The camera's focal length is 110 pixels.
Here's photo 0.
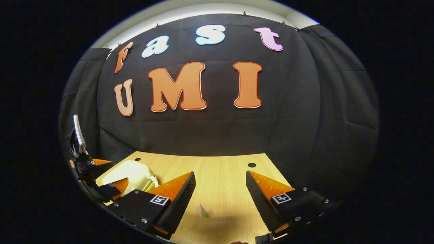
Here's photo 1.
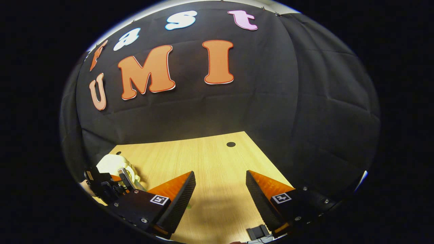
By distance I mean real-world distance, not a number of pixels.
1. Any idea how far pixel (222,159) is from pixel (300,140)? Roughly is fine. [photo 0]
23 inches
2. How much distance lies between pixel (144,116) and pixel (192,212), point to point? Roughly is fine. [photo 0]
27 inches
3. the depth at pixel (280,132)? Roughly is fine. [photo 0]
25 inches
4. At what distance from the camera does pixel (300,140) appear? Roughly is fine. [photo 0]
24 inches
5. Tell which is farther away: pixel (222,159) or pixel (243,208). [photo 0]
pixel (222,159)
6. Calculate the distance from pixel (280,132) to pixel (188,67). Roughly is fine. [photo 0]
27 inches
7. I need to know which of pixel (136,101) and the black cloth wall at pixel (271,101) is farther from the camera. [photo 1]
the black cloth wall at pixel (271,101)
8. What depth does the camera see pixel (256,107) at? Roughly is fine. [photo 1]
26 inches
